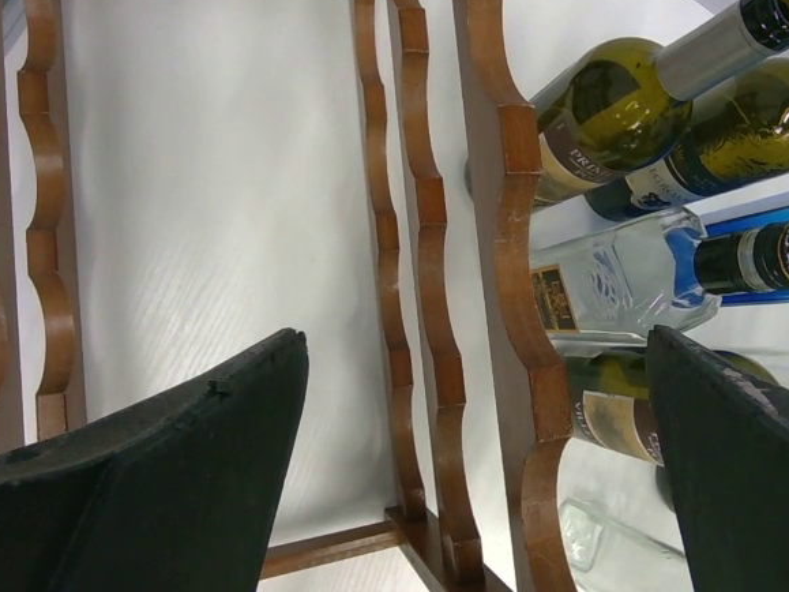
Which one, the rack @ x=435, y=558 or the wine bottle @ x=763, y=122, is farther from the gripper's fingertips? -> the wine bottle
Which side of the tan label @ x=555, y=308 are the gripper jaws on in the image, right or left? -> left
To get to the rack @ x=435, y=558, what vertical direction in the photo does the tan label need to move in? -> down
